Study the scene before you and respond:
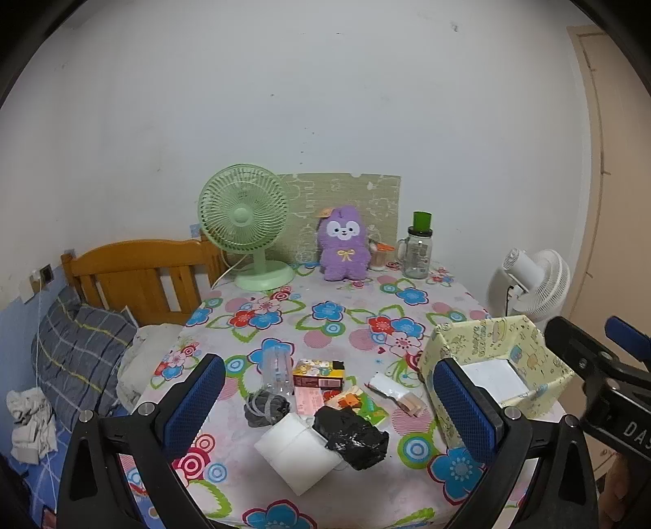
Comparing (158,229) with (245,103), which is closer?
(245,103)

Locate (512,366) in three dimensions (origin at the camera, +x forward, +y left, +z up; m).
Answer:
(0.345, -0.332, -0.149)

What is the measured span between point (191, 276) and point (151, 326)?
0.756ft

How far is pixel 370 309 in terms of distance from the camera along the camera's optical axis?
55.9cm

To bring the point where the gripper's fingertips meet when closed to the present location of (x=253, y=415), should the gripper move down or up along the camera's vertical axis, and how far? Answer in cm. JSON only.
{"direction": "down", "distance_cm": 13.3}

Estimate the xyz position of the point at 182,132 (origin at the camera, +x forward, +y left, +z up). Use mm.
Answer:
(593, 465, 485)

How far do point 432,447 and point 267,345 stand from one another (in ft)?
1.079

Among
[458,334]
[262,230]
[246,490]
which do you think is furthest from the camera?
[262,230]

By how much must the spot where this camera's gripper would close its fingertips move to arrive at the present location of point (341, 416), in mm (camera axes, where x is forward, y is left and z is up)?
(137, -16, -121)

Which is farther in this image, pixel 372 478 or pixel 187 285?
pixel 187 285

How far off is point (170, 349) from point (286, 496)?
1.186 feet

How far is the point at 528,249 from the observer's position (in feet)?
2.673

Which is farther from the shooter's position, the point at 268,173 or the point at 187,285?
the point at 187,285

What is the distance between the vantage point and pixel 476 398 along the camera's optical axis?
2.88 inches

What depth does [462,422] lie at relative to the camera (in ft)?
0.247

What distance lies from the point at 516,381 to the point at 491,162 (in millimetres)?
737

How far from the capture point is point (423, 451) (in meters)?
0.250

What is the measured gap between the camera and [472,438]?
6.5 centimetres

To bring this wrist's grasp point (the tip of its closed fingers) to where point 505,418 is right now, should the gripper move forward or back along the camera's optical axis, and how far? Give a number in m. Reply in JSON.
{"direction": "back", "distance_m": 0.071}

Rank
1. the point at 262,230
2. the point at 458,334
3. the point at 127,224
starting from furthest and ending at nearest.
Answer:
the point at 127,224, the point at 262,230, the point at 458,334

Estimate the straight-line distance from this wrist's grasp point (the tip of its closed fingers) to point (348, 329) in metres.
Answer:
0.370

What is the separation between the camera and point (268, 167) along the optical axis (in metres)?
0.679

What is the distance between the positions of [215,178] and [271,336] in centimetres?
36.1

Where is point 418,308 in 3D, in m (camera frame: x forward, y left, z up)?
(0.557, -0.209, -0.056)

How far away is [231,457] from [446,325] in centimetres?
34.4

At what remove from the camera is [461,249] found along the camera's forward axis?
81.2 centimetres

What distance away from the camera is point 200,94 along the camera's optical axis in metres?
0.541
